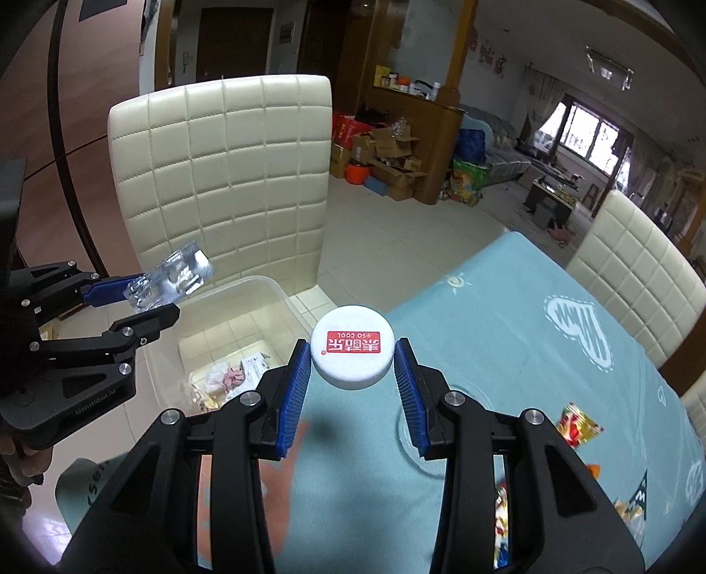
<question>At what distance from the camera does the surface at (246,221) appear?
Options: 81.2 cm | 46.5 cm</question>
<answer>46.5 cm</answer>
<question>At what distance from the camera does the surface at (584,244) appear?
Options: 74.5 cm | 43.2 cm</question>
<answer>43.2 cm</answer>
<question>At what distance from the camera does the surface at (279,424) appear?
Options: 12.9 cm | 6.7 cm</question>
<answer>6.7 cm</answer>
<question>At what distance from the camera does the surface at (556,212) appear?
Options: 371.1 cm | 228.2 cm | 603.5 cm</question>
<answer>228.2 cm</answer>
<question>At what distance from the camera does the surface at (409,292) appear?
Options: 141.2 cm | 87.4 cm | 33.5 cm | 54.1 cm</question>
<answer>141.2 cm</answer>
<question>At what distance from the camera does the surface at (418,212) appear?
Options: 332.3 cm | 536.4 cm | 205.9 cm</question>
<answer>205.9 cm</answer>
